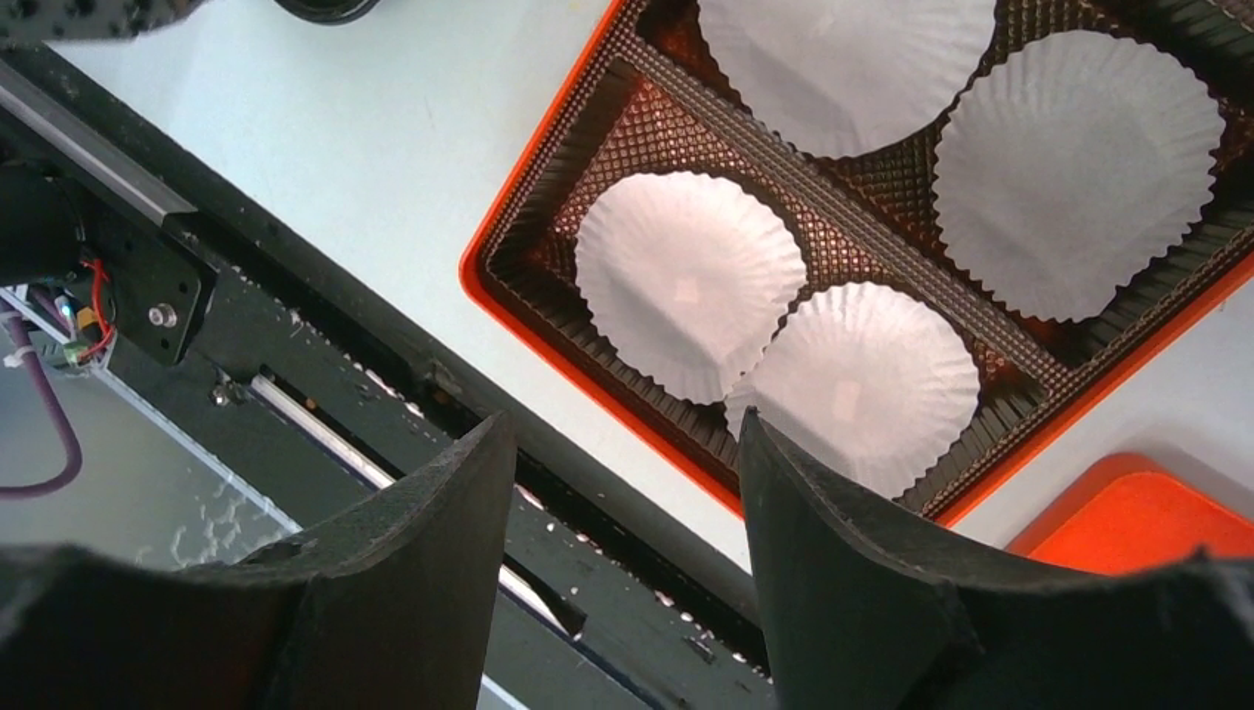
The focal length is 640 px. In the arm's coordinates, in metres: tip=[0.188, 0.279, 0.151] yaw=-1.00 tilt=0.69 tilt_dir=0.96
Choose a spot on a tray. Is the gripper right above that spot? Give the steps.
Tray: at (646, 117)
Where the gripper would land: (720, 315)
Error right in the picture: about -0.031 m
Error up in the picture: about 0.081 m
Picture right, in the arm's axes = (cos(yaw), sin(yaw)) = (cos(-1.00), sin(-1.00)) = (0.540, -0.841)
Picture up, in the arm's axes = (-sin(yaw), cos(yaw)) = (0.841, 0.540)
Move = error right * picture right + error up * picture up = -0.031 * (0.540, -0.841) + 0.081 * (0.841, 0.540) = (0.051, 0.070) m
Goal = tip + move = (0.188, 0.279) + (0.051, 0.070) = (0.239, 0.349) m
Distance to move = sqrt(0.051^2 + 0.070^2) = 0.087 m
Lined up (within 0.02 m)? 0.087 >= 0.02, so no
